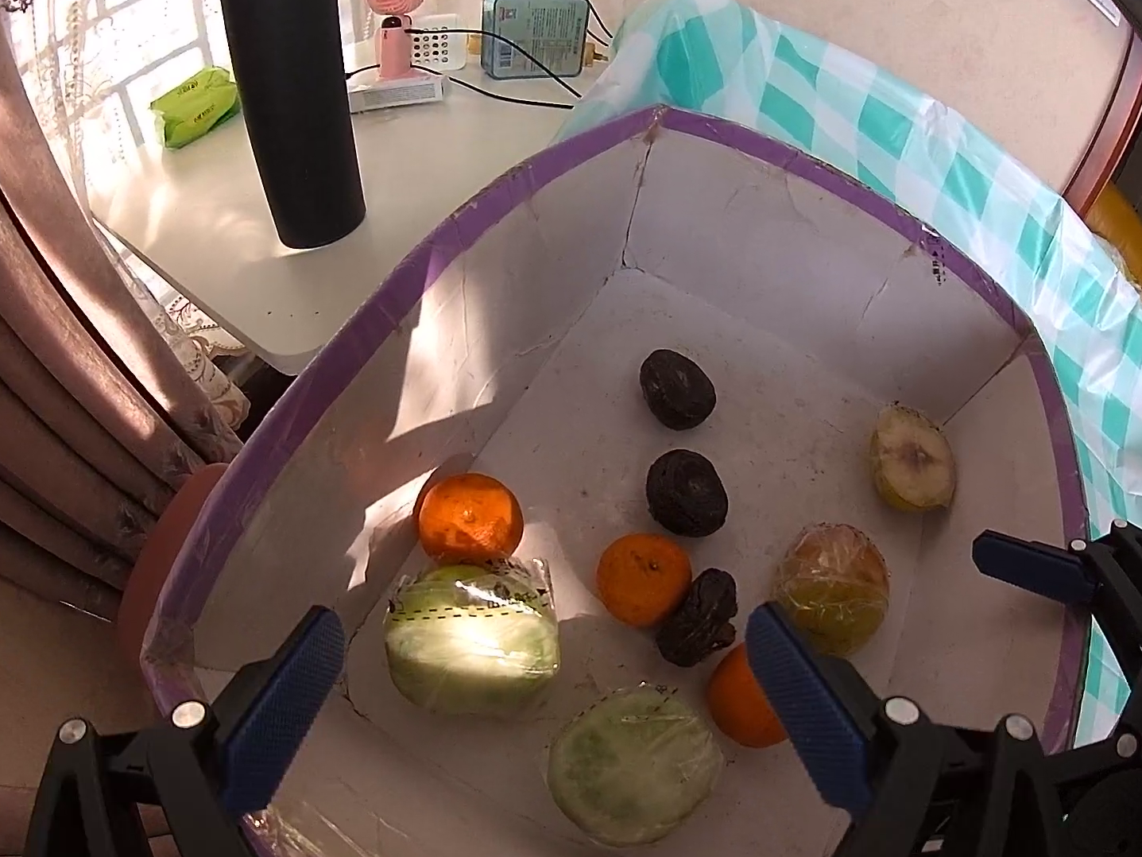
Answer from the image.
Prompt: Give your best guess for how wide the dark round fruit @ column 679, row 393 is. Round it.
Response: approximately 4 centimeters

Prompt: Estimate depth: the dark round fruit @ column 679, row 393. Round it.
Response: approximately 23 centimeters

